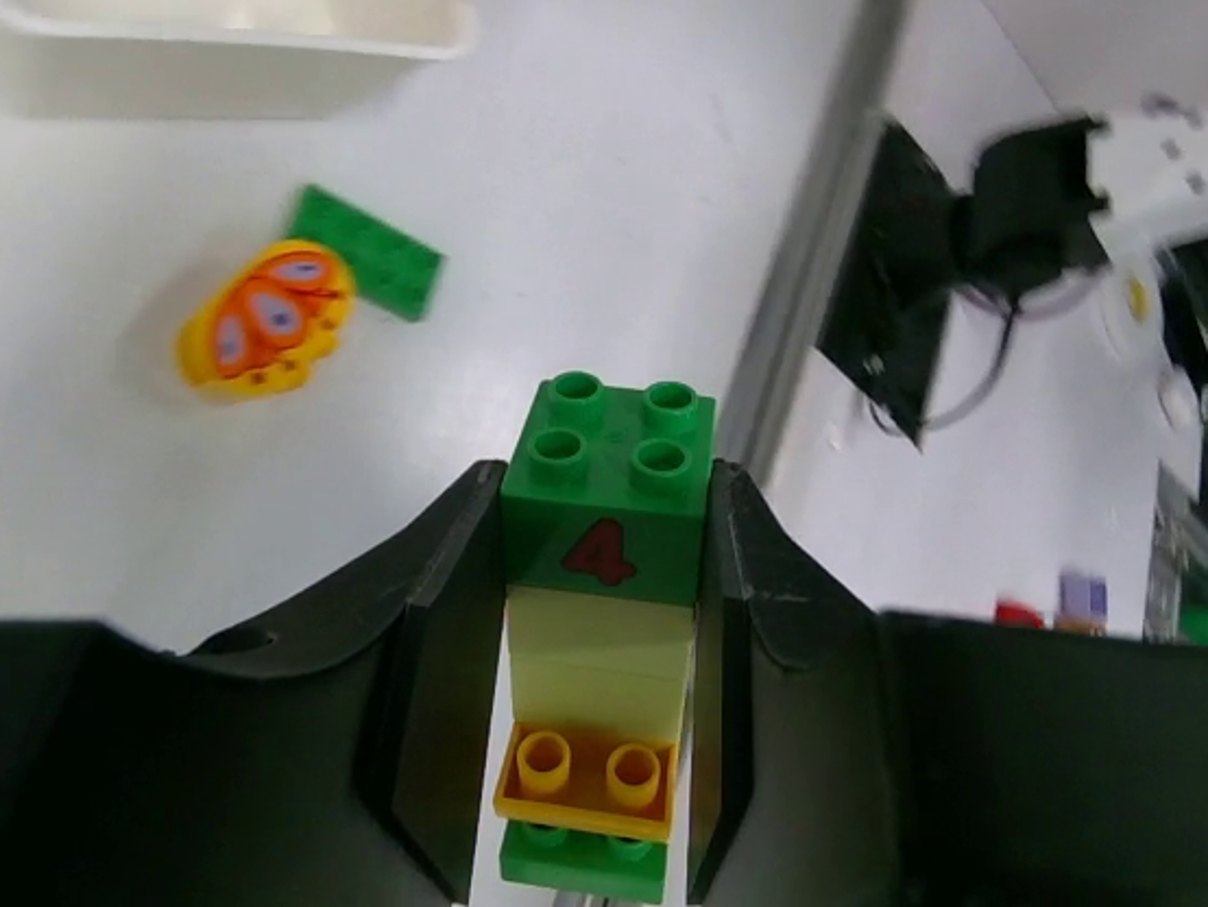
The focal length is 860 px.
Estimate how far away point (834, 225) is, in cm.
54.8
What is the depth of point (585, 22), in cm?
44.5
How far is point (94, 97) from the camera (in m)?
0.28
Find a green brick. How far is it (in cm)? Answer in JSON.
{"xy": [605, 491], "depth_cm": 13.0}
